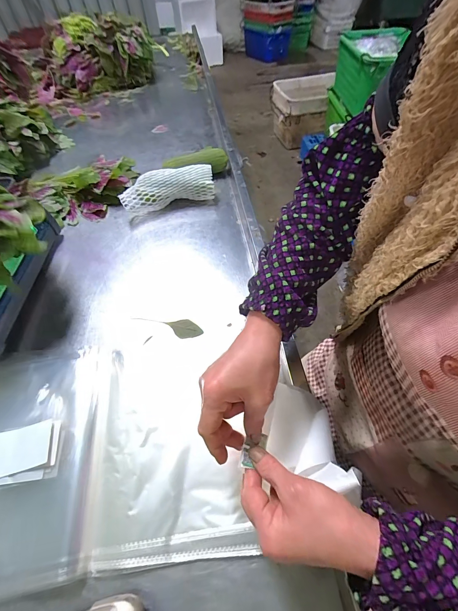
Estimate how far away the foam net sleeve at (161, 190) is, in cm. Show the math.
Opposite edges: (118, 199), (212, 177)
Physical size ≈ 22.9 cm
Apparent size = √((212 - 118)² + (199 - 177)²) = 97 px
Focal length ≈ 280 px
Depth = focal length · physical size / apparent size = 280 · 22.9 / 97 = 66.1 cm
